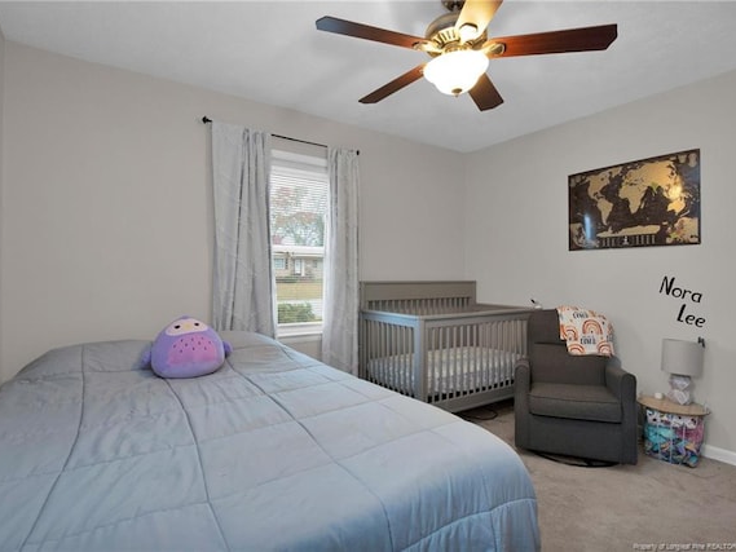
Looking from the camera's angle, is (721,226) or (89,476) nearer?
(89,476)

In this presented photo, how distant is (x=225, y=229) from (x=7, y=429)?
175 centimetres

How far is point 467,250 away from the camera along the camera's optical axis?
14.1 ft

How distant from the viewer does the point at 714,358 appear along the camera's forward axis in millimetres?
2605

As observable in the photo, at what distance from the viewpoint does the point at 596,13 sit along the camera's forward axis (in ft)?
6.31

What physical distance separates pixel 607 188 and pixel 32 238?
3961mm

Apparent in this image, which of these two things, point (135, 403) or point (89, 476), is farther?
point (135, 403)

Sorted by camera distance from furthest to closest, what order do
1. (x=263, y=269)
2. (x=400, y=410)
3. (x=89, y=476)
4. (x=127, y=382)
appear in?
(x=263, y=269), (x=127, y=382), (x=400, y=410), (x=89, y=476)

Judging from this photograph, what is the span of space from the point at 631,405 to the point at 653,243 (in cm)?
123

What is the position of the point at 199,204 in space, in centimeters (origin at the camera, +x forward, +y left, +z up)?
(273, 119, 50)

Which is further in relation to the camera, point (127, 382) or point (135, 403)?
point (127, 382)

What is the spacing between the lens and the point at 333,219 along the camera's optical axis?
326 centimetres

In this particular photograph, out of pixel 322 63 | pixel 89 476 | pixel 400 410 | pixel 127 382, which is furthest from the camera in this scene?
pixel 322 63

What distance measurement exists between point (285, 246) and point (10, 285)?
171 centimetres

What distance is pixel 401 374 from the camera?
299 cm

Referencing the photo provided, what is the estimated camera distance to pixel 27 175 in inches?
86.3

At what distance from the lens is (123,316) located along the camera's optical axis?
2455mm

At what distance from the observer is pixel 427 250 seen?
398 centimetres

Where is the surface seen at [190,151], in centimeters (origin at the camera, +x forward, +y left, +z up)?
(270, 124, 87)

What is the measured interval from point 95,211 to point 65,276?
1.40 ft

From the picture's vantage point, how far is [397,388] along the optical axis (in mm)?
3056

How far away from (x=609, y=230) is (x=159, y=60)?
3411 mm

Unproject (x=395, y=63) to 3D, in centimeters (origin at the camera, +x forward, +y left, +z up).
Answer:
(242, -17, 132)
